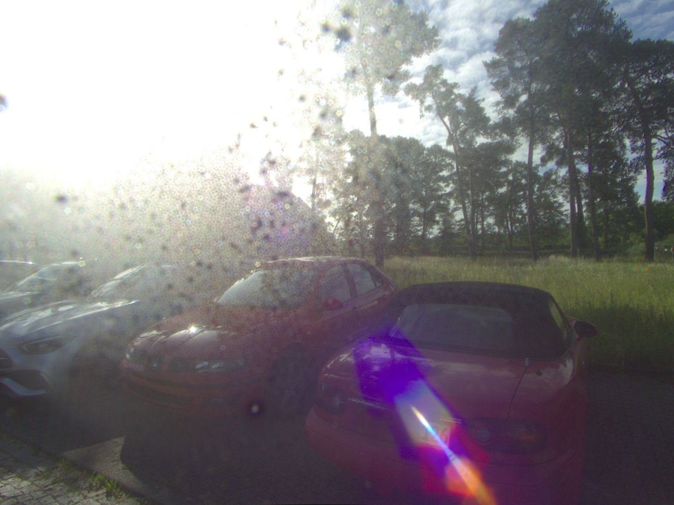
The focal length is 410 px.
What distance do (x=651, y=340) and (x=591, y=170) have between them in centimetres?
3931

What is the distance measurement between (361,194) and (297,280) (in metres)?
45.8

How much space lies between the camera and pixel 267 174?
13975 mm

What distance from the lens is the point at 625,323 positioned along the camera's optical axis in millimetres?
6915

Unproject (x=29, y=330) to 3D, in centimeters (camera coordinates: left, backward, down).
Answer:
(325, -419, 79)

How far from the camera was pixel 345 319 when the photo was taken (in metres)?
4.70

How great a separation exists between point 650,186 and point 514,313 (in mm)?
43777

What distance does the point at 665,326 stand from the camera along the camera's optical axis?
232 inches

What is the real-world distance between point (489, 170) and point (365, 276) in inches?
1985

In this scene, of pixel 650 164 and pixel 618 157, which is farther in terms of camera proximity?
pixel 618 157

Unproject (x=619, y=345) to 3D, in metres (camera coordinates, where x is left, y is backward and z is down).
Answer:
(-3.50, -5.31, 1.12)

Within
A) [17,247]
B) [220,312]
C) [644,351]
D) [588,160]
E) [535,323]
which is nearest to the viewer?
[535,323]

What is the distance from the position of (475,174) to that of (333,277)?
51.7 metres

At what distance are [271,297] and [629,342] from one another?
4732mm

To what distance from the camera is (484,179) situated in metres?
54.1

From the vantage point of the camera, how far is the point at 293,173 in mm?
14729

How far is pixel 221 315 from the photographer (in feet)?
13.5

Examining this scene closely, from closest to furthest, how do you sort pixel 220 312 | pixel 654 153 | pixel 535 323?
pixel 535 323
pixel 220 312
pixel 654 153

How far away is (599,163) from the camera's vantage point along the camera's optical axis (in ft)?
139

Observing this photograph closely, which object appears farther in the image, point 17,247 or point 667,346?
point 17,247

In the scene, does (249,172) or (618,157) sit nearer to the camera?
(249,172)

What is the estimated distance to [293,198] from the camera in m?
15.0

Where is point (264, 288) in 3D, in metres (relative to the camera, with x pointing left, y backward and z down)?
(1.04, -5.81, 0.49)
